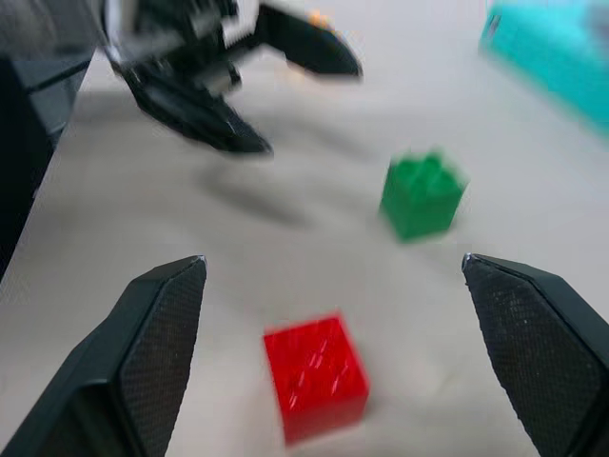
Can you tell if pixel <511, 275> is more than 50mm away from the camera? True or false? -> true
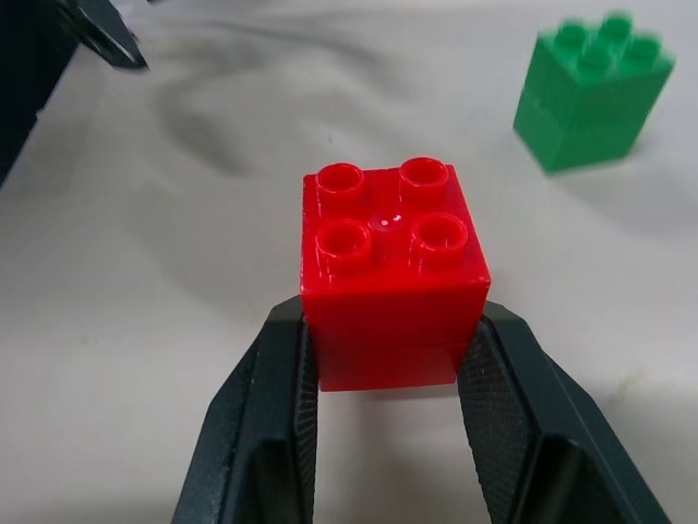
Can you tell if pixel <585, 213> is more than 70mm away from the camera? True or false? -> true
